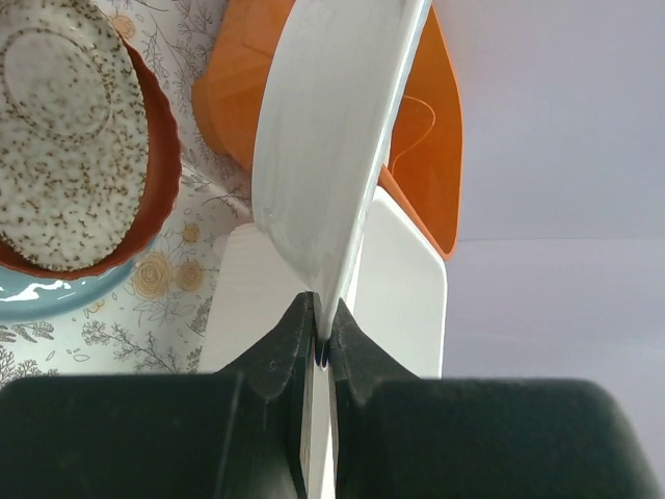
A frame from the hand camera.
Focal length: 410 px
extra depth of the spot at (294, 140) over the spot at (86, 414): 10.9 centimeters
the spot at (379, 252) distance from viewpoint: 45.6 centimeters
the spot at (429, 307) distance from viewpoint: 50.9 centimeters
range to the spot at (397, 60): 10.0 centimeters
